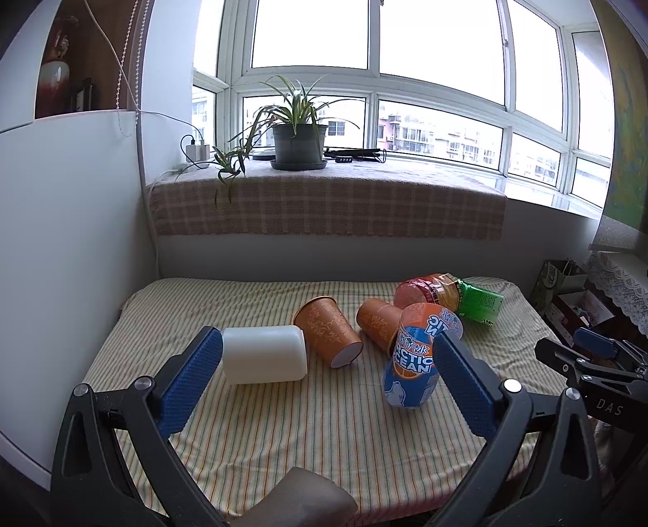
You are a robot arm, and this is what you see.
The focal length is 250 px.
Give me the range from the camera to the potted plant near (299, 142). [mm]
About 565 mm.

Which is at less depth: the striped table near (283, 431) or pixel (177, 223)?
The striped table near (283, 431).

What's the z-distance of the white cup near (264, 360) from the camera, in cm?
About 26.6 cm.

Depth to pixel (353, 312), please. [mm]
About 431 mm.

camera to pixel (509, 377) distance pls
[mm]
About 280 mm.

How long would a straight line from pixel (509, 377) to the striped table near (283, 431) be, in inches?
About 12.9 in.

